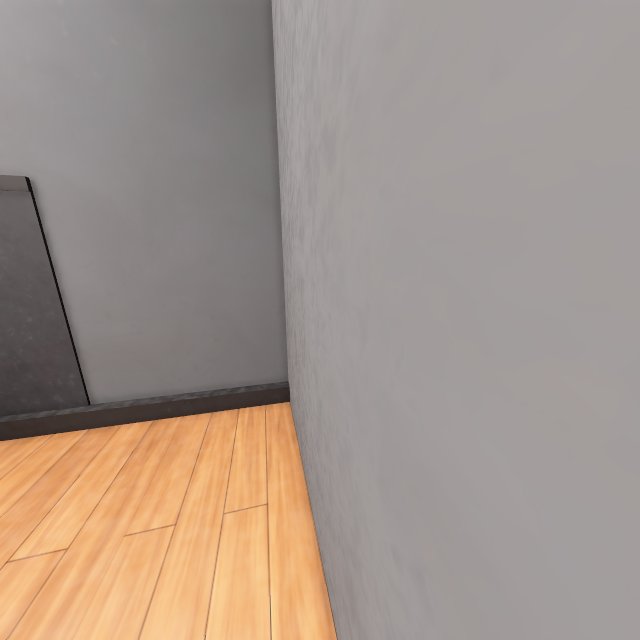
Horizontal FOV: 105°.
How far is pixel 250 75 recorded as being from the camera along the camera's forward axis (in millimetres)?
975

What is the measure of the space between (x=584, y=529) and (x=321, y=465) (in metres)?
0.528

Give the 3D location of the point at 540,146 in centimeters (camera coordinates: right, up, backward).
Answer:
(7.9, 6.2, -8.7)

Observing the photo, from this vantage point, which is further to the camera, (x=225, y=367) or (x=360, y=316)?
(x=225, y=367)

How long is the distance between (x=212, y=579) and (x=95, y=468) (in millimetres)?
652

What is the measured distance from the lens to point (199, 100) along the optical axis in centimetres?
95.8

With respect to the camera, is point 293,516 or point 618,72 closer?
point 618,72

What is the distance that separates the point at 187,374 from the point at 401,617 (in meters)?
1.225

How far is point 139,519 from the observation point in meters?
0.714

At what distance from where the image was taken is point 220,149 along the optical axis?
1.011 metres

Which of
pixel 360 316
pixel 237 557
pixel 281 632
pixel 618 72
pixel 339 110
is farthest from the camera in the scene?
pixel 237 557

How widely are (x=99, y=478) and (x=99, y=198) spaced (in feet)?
3.433

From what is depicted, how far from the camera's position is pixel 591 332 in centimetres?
7.6

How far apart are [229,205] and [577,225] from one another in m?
1.197

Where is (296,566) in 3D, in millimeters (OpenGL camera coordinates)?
(-58, -611, -602)

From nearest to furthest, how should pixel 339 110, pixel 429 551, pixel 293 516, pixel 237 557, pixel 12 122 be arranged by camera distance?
1. pixel 429 551
2. pixel 339 110
3. pixel 237 557
4. pixel 293 516
5. pixel 12 122

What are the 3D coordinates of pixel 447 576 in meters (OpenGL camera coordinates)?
(0.079, -0.159, -0.150)

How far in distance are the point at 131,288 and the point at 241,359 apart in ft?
1.872

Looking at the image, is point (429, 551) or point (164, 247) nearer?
point (429, 551)

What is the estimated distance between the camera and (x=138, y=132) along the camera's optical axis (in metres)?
0.939

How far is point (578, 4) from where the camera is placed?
7.4cm

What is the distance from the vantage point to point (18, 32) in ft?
2.651

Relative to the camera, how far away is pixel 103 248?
1.001m
